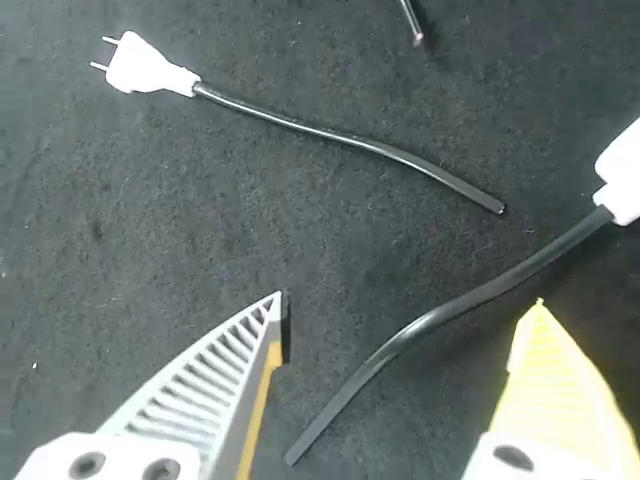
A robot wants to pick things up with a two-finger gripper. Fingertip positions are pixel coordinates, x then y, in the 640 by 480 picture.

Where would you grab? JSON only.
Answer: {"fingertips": [[130, 131], [157, 8]]}

